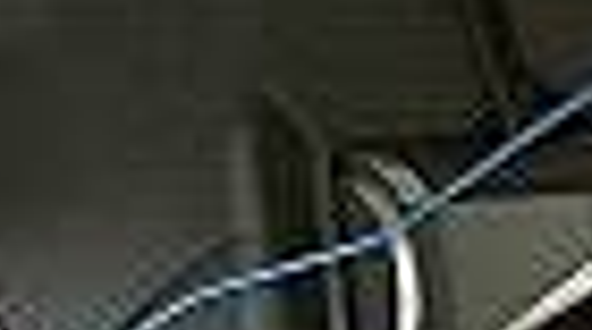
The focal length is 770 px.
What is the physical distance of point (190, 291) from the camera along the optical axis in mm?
434

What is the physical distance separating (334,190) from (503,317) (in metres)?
0.109

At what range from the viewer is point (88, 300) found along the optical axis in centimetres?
41.5

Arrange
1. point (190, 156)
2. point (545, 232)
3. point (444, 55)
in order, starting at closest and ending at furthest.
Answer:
point (545, 232) → point (190, 156) → point (444, 55)

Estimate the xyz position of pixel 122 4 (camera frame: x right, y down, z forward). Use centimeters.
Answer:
(-10.5, -9.8, 45.2)

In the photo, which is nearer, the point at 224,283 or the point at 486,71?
the point at 224,283

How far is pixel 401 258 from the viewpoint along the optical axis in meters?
0.399

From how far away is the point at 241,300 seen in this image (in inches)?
17.35

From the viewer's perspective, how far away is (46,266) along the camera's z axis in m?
0.412

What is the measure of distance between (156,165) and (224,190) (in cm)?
4.2

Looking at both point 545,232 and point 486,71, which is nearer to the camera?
point 545,232

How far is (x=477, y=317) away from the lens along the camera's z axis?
14.86 inches

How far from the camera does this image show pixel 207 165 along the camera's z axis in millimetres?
451

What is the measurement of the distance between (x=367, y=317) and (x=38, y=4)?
254 mm

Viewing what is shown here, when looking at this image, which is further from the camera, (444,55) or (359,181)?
(444,55)

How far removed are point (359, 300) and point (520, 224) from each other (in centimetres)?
10.1

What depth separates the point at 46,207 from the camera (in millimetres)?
417

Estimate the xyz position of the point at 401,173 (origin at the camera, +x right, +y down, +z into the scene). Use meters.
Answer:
(0.053, 0.003, 0.416)

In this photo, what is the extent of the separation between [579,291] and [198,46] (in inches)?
9.56

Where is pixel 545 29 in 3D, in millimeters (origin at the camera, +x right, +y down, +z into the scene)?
(175, -98, 581)

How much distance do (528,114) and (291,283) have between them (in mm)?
229

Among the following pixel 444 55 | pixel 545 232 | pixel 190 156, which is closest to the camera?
pixel 545 232

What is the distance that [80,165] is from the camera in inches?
16.83
